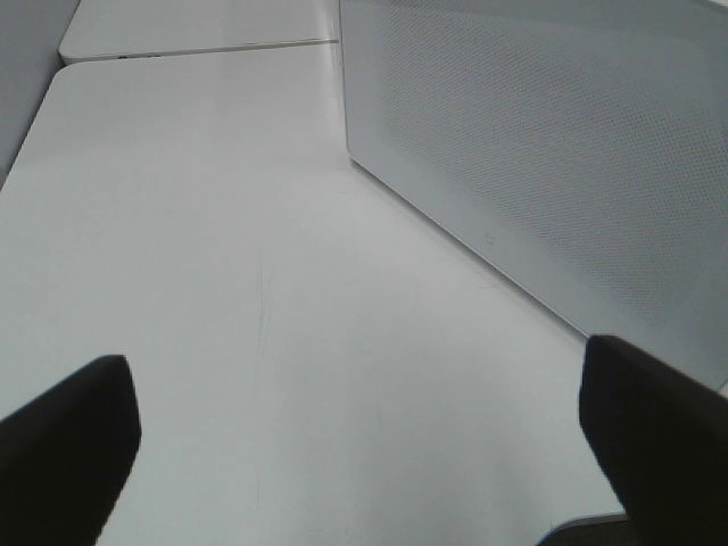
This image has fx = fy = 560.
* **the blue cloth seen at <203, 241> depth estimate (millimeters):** Blue cloth not visible.
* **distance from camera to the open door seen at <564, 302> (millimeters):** Not in this picture.
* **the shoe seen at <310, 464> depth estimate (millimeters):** Can't see any shoe.
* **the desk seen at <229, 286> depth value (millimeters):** 454
